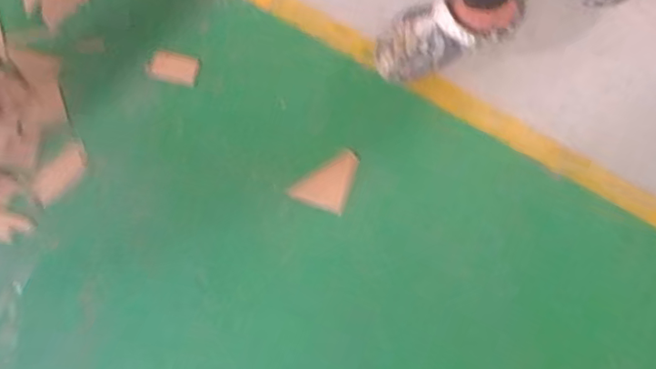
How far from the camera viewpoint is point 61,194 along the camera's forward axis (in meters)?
0.93

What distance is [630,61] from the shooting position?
101.4 centimetres

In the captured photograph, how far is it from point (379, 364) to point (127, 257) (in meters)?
0.44

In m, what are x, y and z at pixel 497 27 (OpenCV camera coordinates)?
(0.285, -0.263, 0.942)

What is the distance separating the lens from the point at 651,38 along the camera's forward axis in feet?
3.35

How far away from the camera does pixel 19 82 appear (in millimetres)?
945

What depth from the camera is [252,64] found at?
98.9cm

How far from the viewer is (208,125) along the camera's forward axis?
3.185 feet

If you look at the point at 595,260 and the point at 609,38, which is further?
the point at 609,38

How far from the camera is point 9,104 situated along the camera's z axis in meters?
0.94

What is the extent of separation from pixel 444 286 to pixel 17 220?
27.64 inches

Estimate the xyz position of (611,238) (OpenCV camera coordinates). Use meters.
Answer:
(0.462, 0.088, 0.912)

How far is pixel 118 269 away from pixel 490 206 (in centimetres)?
61.7

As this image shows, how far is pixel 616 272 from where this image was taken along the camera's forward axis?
90.3 cm

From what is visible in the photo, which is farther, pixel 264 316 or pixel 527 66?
pixel 527 66

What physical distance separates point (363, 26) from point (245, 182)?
1.150ft

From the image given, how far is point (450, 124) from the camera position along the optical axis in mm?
979

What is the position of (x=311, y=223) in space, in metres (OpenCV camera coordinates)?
(-0.028, 0.065, 0.948)

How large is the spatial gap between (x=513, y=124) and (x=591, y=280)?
0.28 metres

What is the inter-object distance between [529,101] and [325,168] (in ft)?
1.24

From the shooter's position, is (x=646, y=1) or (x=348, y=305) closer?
(x=348, y=305)
